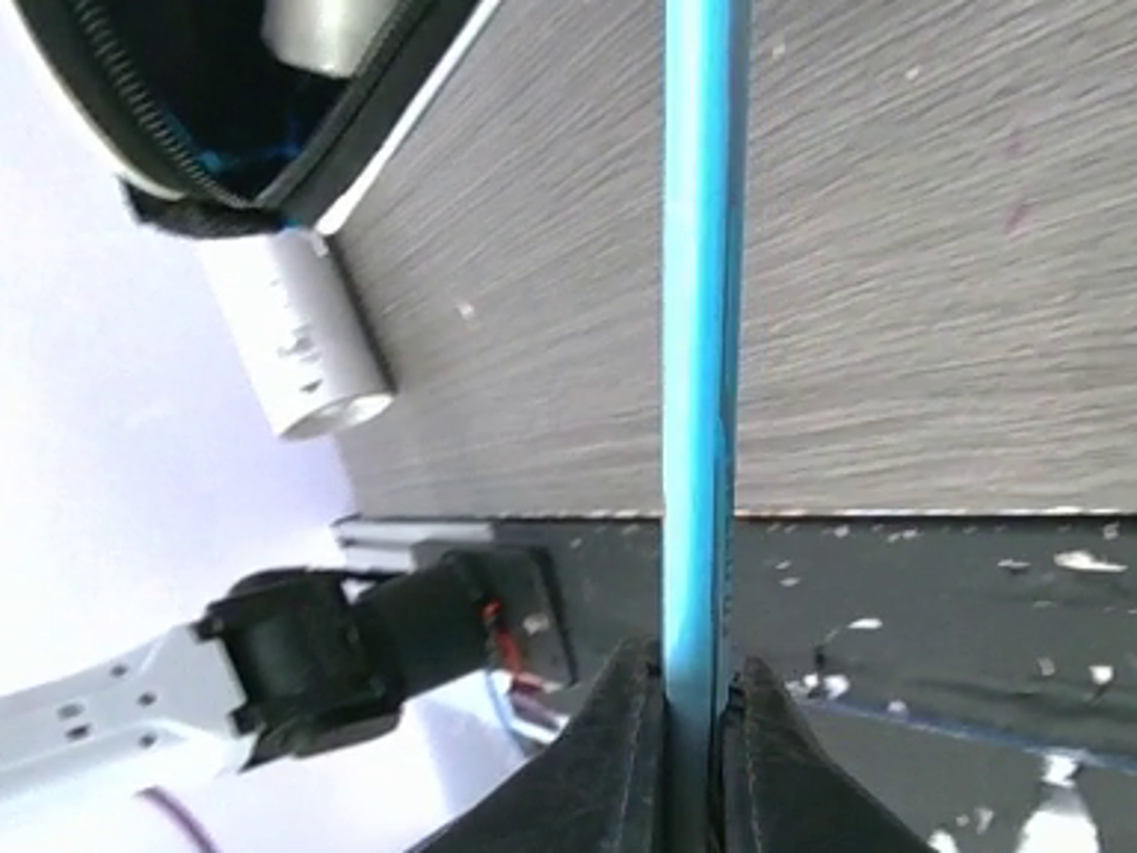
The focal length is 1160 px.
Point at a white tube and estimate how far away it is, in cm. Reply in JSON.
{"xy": [282, 291], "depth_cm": 63.1}
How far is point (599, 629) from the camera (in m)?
0.521
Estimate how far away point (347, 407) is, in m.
0.664
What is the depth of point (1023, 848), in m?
0.323
